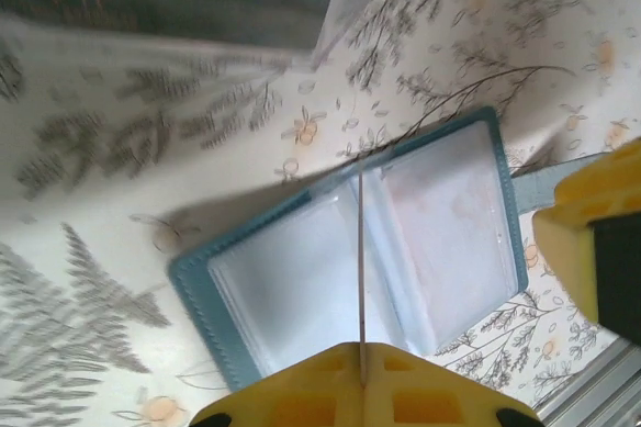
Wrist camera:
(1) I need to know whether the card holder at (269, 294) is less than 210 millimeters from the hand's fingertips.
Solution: yes
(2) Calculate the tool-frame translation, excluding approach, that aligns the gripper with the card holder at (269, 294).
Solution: 36 millimeters left, 34 millimeters down
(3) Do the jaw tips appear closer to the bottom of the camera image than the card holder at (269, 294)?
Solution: yes
